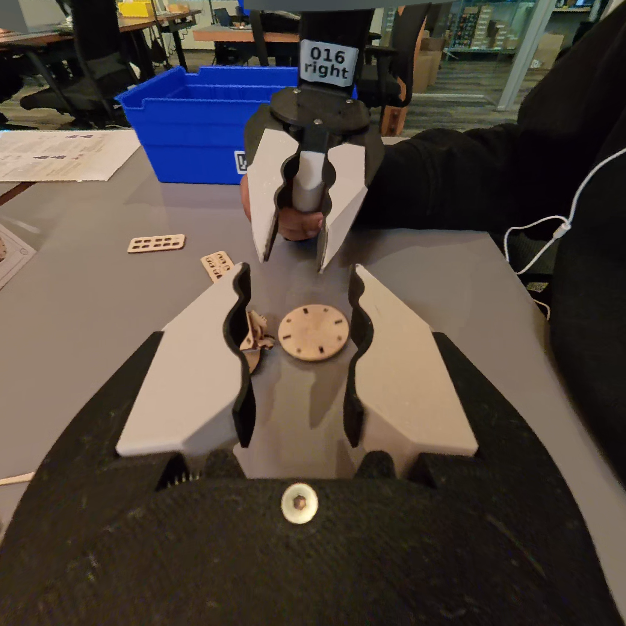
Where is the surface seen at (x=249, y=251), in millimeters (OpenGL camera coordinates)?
(-67, 64, -304)

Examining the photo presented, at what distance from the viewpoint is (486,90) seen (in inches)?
143.61

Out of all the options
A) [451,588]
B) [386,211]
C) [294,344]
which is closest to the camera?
[451,588]

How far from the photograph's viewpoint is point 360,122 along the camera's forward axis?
0.678 ft

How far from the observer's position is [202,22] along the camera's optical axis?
4440 mm

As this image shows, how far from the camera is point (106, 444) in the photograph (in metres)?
0.063

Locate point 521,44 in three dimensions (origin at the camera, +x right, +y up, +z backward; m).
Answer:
(1.982, 2.574, -2.830)

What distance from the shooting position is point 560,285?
229mm

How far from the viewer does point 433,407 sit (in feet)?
0.239

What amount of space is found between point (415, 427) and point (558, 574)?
2.8 centimetres

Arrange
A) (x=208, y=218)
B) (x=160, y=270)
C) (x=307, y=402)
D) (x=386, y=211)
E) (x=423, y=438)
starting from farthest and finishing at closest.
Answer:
1. (x=208, y=218)
2. (x=386, y=211)
3. (x=160, y=270)
4. (x=307, y=402)
5. (x=423, y=438)

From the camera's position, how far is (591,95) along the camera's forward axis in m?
0.238

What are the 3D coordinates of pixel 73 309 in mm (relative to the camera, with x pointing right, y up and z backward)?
(-201, 4, -246)

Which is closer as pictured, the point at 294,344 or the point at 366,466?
the point at 366,466

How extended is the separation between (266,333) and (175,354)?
0.500 ft

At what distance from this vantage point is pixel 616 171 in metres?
0.203

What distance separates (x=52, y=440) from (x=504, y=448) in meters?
0.229

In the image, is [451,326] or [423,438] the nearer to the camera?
[423,438]

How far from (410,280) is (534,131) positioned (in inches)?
7.08

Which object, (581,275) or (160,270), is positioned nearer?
(581,275)

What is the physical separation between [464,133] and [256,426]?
1.161 ft

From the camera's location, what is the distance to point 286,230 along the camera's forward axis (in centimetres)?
25.6

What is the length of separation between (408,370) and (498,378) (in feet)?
0.557
